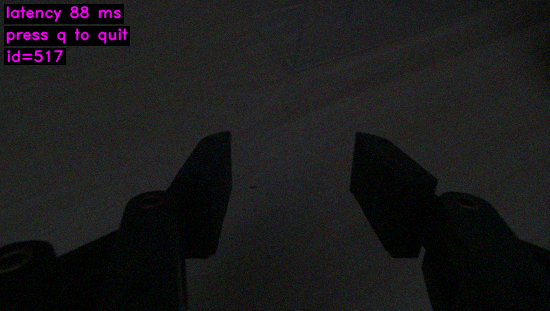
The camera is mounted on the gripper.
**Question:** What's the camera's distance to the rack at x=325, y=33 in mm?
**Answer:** 176 mm

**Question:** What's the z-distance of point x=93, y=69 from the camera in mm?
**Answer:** 174 mm

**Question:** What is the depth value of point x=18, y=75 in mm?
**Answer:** 166 mm

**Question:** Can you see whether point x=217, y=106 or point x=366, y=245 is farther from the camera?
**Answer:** point x=217, y=106

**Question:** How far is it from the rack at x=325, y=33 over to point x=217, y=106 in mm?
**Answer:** 82 mm

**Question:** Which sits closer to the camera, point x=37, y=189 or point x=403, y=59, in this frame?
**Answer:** point x=37, y=189

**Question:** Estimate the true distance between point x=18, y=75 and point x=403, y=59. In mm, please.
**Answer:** 248 mm

